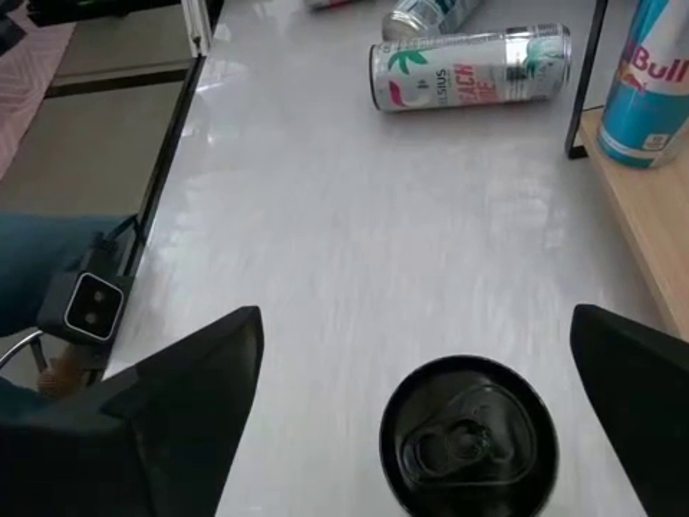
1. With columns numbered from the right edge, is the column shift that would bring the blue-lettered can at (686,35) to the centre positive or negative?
positive
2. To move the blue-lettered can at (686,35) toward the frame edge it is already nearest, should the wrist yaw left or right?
left
